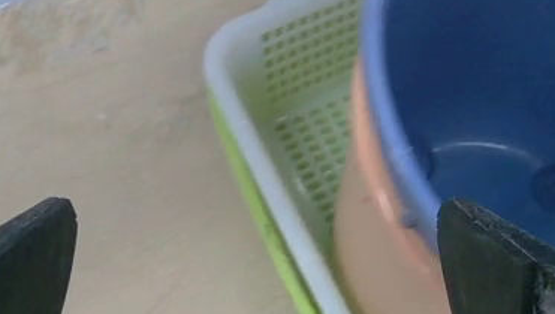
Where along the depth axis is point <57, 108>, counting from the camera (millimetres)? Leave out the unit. 542
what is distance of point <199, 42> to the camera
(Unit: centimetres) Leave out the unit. 57.2
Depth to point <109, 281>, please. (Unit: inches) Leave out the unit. 19.2
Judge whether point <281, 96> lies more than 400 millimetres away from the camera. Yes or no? Yes
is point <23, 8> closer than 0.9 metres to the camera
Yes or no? Yes
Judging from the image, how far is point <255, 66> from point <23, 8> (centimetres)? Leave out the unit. 25.1
